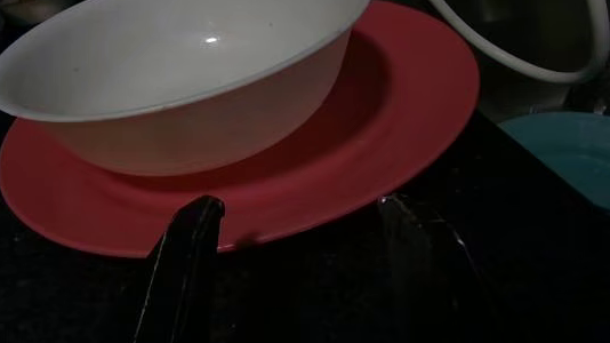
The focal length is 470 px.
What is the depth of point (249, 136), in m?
0.163
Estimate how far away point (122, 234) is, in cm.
15.4
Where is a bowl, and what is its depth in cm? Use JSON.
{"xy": [181, 72], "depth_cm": 25.0}
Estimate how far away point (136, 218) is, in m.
0.167
